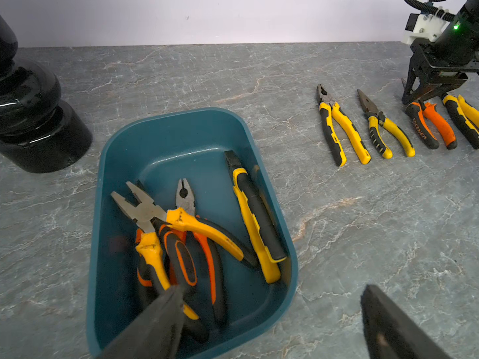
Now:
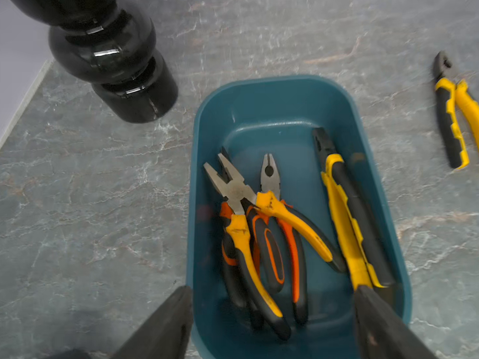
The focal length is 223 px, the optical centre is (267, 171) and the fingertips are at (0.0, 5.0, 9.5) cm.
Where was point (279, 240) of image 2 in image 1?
[193, 250]
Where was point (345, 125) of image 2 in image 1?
[244, 143]
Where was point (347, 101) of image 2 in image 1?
[240, 123]
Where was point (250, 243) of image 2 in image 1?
[162, 258]
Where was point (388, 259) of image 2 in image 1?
[279, 239]
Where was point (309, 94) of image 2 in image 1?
[212, 123]
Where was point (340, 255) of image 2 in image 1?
[252, 252]
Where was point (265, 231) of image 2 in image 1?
[176, 243]
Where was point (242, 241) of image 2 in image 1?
[153, 256]
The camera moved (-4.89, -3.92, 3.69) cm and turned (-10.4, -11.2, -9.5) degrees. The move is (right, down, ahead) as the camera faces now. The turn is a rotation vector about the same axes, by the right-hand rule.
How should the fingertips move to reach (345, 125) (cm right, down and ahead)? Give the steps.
In image 1: (244, 143)
Lens distortion: small
Without the rotation = (244, 143) rotated by (10.4, 11.2, 9.5) degrees = (296, 101)
Disparity in x = 296 - 345 = -49 px
Pixels from centre = 296 - 267 = 29 px
Depth = (focal length * move right - pixels from centre * move ahead) / disparity = (223 * (-4.89) - 29 * 3.69) / (-49) = (-1090.47 - 107.01) / (-49) = -1197.48 / (-49) = 24.4 cm
Right of the camera: about 8.6 cm
Down from the camera: about -4.8 cm
Offset = (right, down, depth) - fingertips = (8.6, -4.8, 24.4) - (0.0, 5.0, 9.5) = (8.6, -9.8, 14.9) cm
Would the fingertips close on that exact spot? no
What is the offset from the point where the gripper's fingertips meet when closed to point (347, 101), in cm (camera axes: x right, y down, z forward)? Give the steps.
In image 1: (240, 123)
Lens distortion: small
Without the rotation = (240, 123) rotated by (10.4, 11.2, 9.5) degrees = (296, 78)
Disparity in x = 296 - 347 = -51 px
Pixels from centre = 296 - 267 = 29 px
Depth = (focal length * move right - pixels from centre * move ahead) / disparity = (223 * (-4.89) - 29 * 3.69) / (-51) = (-1090.47 - 107.01) / (-51) = -1197.48 / (-51) = 23.5 cm
Right of the camera: about 8.4 cm
Down from the camera: about -7.0 cm
Offset = (right, down, depth) - fingertips = (8.4, -7.0, 23.5) - (0.0, 5.0, 9.5) = (8.4, -12.0, 14.0) cm
Would the fingertips close on that exact spot? no
